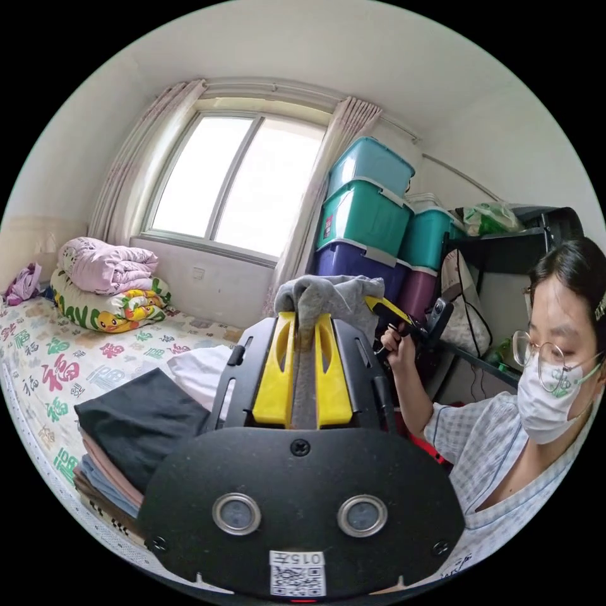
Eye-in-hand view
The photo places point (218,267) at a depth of 4 ft.
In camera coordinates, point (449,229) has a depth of 2 ft.
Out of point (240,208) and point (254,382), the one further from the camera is point (240,208).
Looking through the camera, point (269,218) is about 5 ft away.
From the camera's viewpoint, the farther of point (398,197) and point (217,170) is point (217,170).
